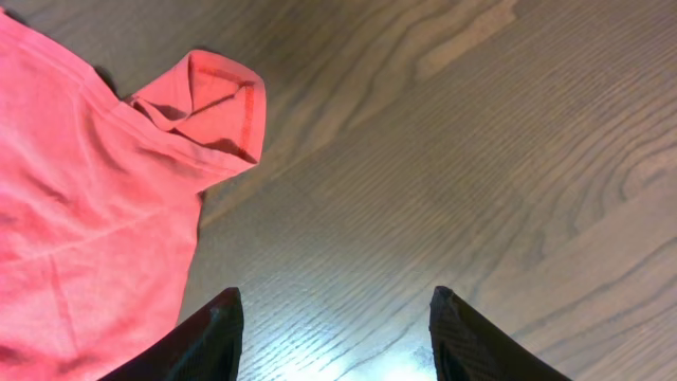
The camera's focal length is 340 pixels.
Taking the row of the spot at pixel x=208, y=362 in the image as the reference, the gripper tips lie above it.
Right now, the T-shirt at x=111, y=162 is 25.8cm from the gripper tips.
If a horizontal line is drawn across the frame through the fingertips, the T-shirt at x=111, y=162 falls above it.
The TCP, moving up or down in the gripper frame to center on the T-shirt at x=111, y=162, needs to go 2.3cm down.
